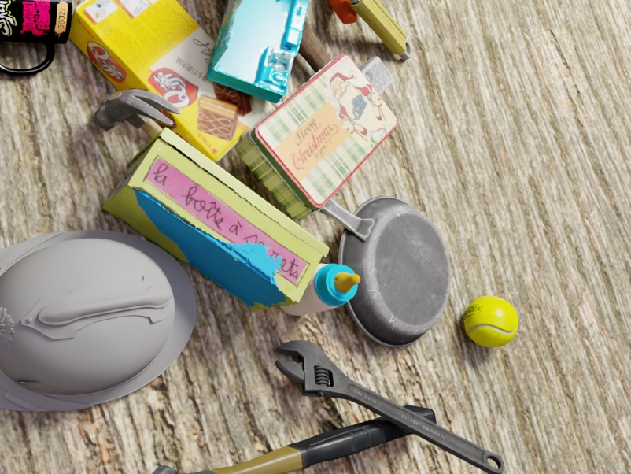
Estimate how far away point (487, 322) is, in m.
0.893
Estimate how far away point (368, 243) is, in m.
0.836
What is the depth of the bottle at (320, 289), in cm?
79.6
